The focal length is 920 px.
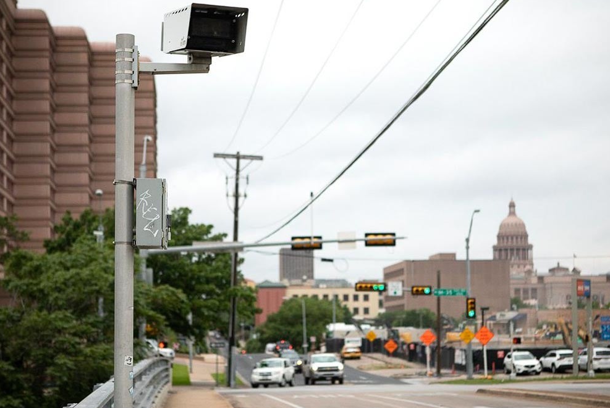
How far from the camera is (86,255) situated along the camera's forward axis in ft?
136

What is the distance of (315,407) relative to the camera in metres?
24.5

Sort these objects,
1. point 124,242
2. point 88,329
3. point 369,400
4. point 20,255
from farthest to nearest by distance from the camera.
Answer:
point 20,255 > point 88,329 > point 369,400 > point 124,242

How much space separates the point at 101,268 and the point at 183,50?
102ft

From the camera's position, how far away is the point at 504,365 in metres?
69.6

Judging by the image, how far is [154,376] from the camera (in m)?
22.0

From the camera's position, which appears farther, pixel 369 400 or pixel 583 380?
pixel 583 380

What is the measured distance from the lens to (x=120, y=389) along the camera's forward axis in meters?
9.16

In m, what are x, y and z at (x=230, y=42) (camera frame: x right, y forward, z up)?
(-0.75, 9.36, 1.63)

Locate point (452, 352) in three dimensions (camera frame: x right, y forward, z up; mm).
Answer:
(12239, 76483, -12343)

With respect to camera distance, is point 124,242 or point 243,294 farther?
point 243,294

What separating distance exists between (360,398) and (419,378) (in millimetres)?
36562

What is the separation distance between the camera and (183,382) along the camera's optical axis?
5989 cm

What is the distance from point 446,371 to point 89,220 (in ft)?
99.6

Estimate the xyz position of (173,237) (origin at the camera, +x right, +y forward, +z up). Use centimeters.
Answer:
(-789, 5584, -201)

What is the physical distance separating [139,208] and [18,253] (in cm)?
4102

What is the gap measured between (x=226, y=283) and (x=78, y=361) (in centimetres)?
2098

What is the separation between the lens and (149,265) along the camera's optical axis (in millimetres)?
52990

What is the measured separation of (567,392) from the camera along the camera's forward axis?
2666 cm

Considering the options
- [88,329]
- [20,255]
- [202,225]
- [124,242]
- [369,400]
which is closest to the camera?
[124,242]

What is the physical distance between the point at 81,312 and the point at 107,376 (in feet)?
16.4

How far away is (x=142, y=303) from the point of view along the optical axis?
1496 inches
